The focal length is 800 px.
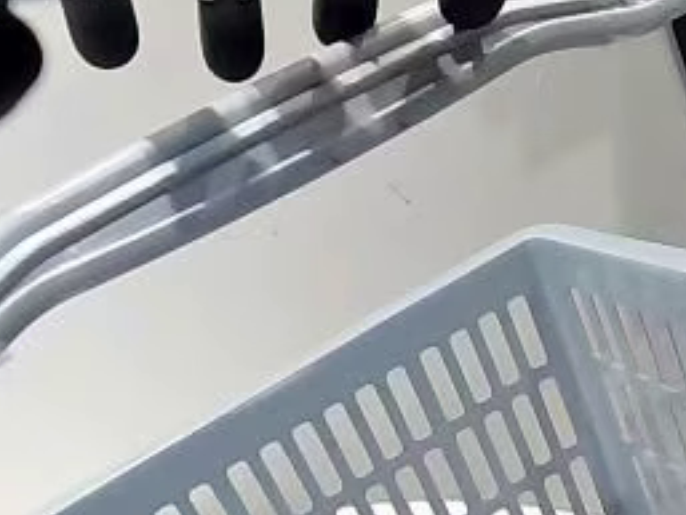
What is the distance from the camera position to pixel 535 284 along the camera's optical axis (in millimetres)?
361

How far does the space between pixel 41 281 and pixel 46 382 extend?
1.665ft

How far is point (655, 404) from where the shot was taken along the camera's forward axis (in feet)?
1.093

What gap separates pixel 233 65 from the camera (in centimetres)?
18.1

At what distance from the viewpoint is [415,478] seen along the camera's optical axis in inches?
14.68

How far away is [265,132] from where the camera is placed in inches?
6.51

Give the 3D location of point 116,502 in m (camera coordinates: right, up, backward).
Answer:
(-0.090, -0.096, -0.317)

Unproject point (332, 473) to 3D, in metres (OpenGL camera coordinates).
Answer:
(-0.006, -0.093, -0.363)

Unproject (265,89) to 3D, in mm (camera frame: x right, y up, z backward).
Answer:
(-17, 36, -170)

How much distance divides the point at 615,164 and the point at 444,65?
2.182 ft

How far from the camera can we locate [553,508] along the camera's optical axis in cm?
38.0

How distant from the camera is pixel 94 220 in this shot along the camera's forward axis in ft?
0.498

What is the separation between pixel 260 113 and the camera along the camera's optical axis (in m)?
0.167

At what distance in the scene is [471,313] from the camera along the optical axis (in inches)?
13.87

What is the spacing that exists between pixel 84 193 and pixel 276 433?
19.0cm
